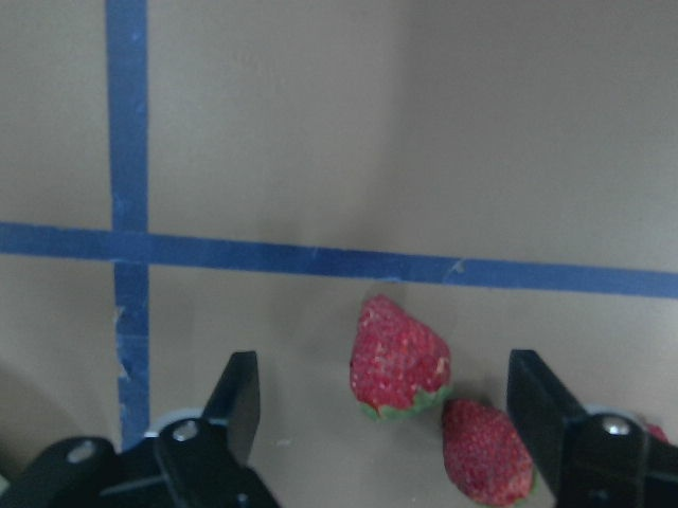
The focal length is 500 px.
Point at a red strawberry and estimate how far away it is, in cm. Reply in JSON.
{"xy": [400, 359], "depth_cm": 14.2}
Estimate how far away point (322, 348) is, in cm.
16.5
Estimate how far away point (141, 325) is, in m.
0.15
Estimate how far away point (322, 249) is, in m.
0.15
